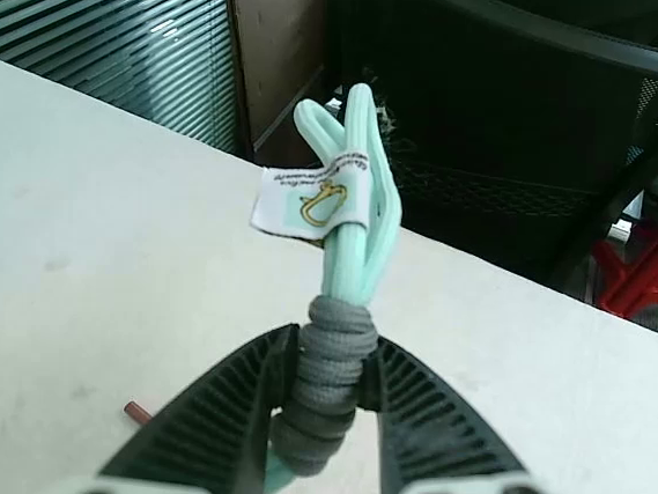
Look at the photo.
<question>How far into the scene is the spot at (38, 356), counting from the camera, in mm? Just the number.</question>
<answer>403</answer>
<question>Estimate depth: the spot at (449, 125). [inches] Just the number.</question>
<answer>25.6</answer>
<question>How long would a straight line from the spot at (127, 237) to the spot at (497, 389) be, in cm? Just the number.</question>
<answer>35.7</answer>
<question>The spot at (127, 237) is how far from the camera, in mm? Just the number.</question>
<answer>495</answer>
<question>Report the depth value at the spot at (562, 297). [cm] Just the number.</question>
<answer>50.2</answer>
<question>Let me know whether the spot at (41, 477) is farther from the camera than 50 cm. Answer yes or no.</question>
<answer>no</answer>
